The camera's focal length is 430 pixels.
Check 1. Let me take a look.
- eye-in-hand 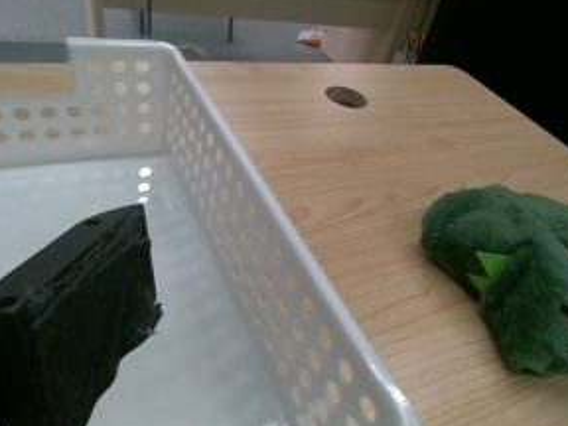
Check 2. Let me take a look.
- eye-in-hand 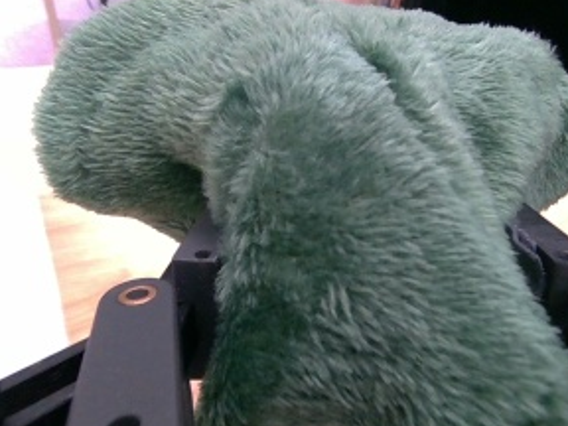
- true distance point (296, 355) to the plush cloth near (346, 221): 0.022 m
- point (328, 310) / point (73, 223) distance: 0.256 m
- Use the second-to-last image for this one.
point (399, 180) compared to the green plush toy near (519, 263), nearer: the green plush toy near (519, 263)
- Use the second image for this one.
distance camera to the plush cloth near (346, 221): 0.067 m
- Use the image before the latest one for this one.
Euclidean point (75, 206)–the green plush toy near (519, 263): 0.281 m
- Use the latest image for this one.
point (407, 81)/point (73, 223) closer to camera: point (407, 81)
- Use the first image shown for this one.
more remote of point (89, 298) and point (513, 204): point (513, 204)
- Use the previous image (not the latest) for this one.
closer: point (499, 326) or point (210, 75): point (499, 326)
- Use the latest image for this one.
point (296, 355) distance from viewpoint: 0.066 m
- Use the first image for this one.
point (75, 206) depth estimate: 0.285 m
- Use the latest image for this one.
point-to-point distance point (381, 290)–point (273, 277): 0.017 m
